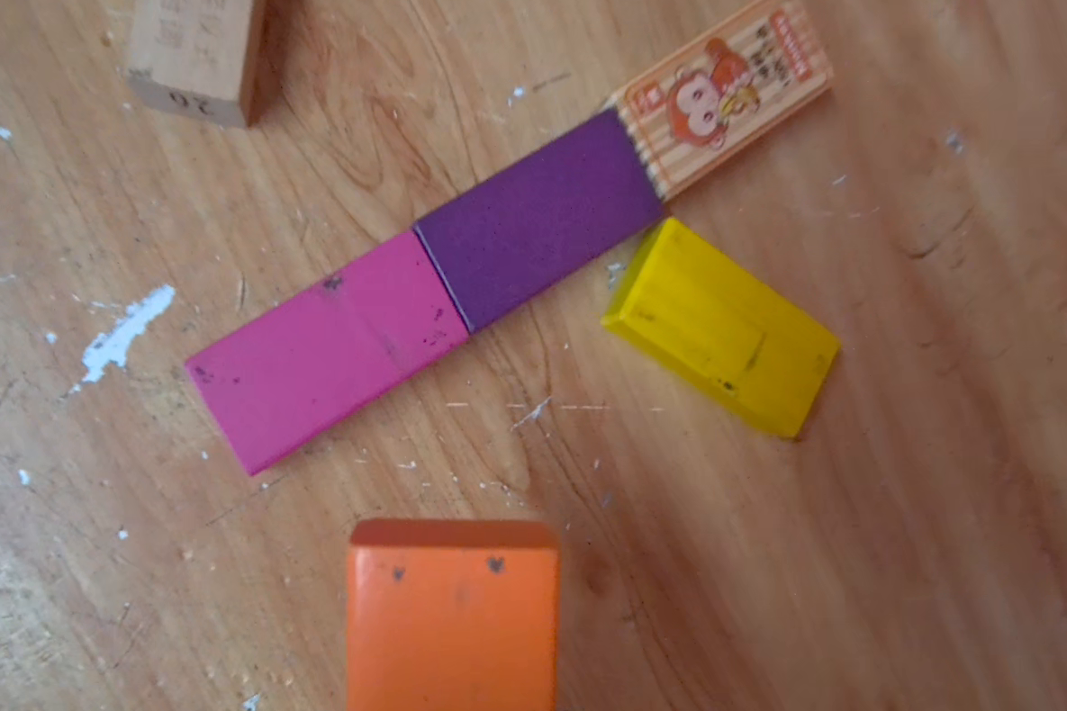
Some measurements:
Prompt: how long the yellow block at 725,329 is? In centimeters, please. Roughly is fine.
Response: 6 centimeters.

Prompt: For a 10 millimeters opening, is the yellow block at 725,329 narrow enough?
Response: No.

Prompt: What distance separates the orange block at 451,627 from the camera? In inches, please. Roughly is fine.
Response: 3 inches.

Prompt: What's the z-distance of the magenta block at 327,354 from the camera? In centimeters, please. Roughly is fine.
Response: 14 centimeters.

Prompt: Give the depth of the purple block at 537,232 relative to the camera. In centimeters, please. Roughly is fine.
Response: 15 centimeters.

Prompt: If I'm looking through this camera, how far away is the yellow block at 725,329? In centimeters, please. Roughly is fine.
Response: 16 centimeters.

